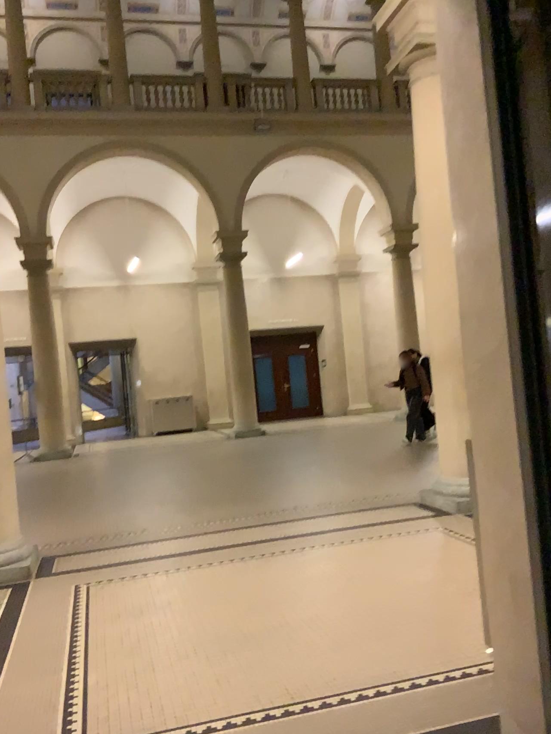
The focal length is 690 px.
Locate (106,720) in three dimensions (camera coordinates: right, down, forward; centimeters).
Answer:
(-68, 143, 276)

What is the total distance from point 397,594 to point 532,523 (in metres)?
2.53

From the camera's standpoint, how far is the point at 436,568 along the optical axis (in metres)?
4.36

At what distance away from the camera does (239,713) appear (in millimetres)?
2718

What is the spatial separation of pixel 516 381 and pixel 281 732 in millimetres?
1756

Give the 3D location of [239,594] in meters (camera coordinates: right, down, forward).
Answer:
(-0.22, 1.39, 4.18)

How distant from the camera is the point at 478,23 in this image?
5.61ft

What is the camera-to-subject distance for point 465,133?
208 centimetres

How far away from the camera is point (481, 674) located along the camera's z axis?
113 inches

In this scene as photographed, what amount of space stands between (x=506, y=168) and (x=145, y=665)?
2773 millimetres

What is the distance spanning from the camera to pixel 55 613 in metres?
4.07

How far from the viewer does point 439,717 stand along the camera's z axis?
8.51 feet

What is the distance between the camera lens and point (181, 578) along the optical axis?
15.2 feet

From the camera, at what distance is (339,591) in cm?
408

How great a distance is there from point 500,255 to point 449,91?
0.85 metres

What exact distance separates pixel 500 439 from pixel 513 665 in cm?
84

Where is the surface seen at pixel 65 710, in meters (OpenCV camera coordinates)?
(-0.88, 1.44, 2.87)

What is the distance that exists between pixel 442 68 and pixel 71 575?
4.12 m
